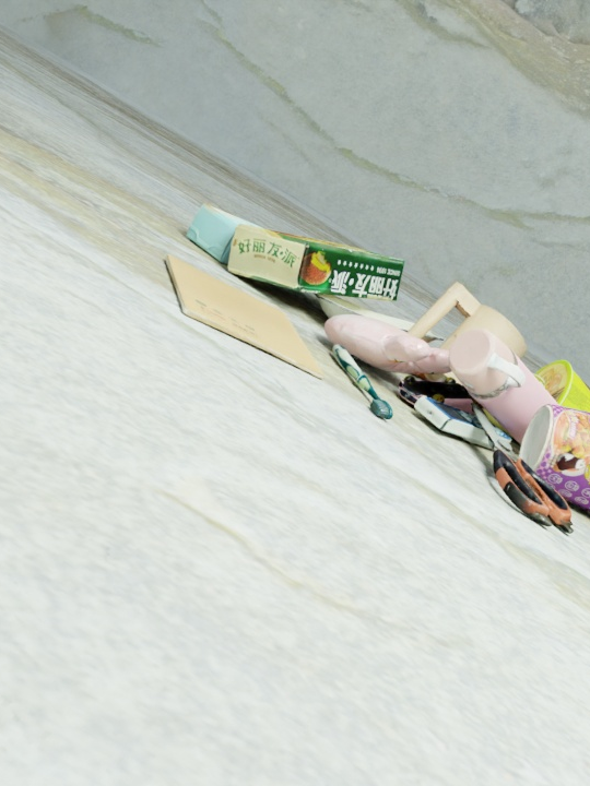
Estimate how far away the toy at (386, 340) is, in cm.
112.3
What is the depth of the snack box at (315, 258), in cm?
129.5
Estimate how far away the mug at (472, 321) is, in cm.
121.4
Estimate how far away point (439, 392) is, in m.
1.097
